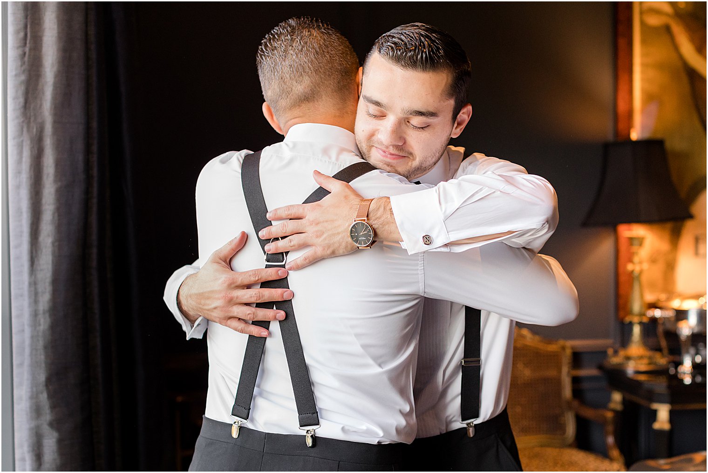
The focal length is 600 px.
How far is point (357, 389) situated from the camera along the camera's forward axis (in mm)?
904

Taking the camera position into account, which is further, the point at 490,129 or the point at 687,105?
the point at 687,105

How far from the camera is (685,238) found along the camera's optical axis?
2.43m

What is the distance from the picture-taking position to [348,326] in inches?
34.7

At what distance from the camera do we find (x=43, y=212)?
1.33m

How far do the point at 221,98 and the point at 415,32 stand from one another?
1.73 ft

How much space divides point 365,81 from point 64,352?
36.2 inches

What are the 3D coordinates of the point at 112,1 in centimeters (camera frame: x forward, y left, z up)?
(139, 56, 54)

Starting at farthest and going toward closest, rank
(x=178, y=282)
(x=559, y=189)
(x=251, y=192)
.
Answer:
(x=559, y=189) → (x=178, y=282) → (x=251, y=192)

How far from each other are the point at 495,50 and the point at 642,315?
4.47 ft

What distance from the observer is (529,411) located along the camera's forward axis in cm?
214

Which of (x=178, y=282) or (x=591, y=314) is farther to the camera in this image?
(x=591, y=314)

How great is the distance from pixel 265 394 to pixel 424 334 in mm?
280

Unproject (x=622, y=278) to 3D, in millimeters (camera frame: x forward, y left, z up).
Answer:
(2287, -1019, -161)

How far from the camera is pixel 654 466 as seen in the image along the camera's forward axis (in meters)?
1.80

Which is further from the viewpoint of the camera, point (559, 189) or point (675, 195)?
point (675, 195)

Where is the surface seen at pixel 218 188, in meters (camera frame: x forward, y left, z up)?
(0.94, 0.21, 0.07)

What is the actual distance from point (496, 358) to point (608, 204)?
4.25 ft

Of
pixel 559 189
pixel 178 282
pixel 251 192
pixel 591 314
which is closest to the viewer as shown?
pixel 251 192

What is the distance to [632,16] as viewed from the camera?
2.11 meters

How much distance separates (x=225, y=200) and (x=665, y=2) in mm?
2221

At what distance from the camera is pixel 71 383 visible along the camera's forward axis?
134cm

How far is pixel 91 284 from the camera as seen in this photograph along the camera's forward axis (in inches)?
54.5
